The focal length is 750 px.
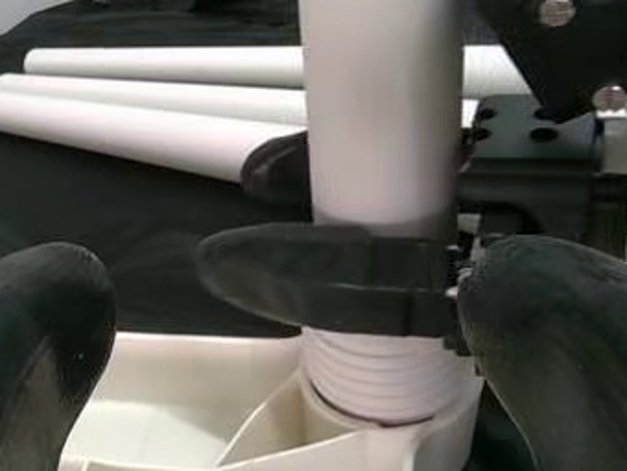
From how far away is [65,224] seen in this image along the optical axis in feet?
1.247

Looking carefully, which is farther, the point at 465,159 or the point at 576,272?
the point at 465,159

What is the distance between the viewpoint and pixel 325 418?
8.80 inches

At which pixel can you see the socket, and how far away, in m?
(437, 451), 0.226 m

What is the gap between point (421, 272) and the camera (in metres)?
0.180

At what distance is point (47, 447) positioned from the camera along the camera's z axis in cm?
7.7

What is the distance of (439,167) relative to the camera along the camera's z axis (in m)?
0.184

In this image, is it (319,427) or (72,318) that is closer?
(72,318)

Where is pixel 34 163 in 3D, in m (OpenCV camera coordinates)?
(-0.169, -0.043, 0.436)

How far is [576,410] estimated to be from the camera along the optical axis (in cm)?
7.7

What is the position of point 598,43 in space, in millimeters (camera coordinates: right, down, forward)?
(51, -34, 140)

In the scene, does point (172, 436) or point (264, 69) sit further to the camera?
point (264, 69)

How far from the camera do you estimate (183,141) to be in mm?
389

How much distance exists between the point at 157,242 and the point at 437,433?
0.184 meters

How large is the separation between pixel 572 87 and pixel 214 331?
18.5 centimetres

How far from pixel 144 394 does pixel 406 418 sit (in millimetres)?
93

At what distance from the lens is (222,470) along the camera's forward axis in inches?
8.40
